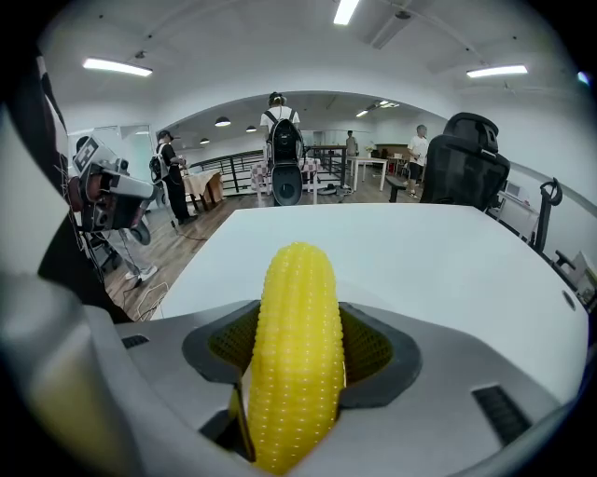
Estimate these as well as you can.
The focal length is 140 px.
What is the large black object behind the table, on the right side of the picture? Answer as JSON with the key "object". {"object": "office chair"}
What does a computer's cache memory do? Cache memory keeps recently or often used data close to the processor so it can be reached faster than from main memory.
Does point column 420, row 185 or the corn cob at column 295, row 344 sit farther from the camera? It would be point column 420, row 185.
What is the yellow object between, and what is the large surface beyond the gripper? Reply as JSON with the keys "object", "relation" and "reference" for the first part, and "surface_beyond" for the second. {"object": "yellow corn cob", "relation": "between", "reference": "gripper jaws", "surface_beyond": "white tabletop"}
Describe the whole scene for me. A gripper holds a yellow corn cob in front of a white table in a bright, open room with white walls and ceiling lights. Several people are standing in the background, some wearing backpack-like gear. There is a black office chair on the far side of the table, and a dark railing runs behind the people.
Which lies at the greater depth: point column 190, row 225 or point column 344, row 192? Point column 344, row 192 sits farther back.
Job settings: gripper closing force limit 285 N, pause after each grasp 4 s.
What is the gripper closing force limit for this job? The gripper closing force limit is 285 N.
